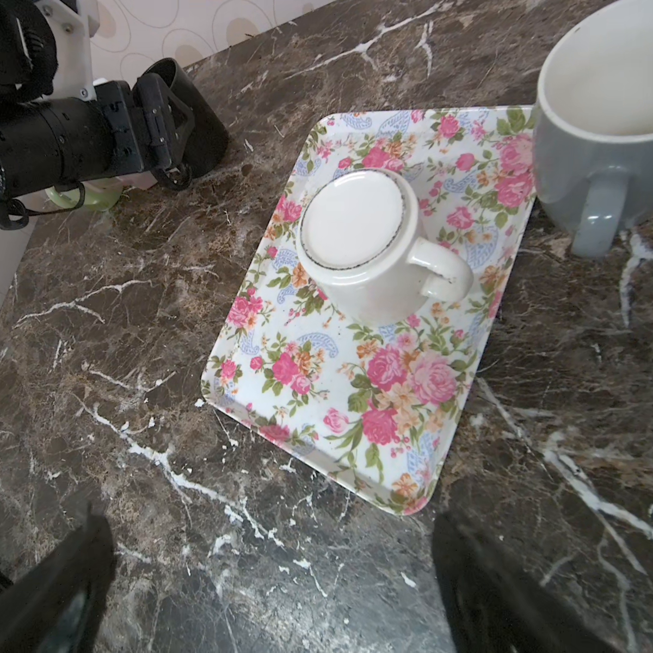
Of the floral tray @ (347, 407) and the white mug @ (361, 249), the object located closer to the end-effector's fingertips is the white mug.
toward the upright black mug @ (207, 133), the camera-relative depth direction for the floral tray @ (347, 407): farther
With respect to the upright black mug @ (207, 133), the white mug @ (361, 249) is positioned to the right in the frame.
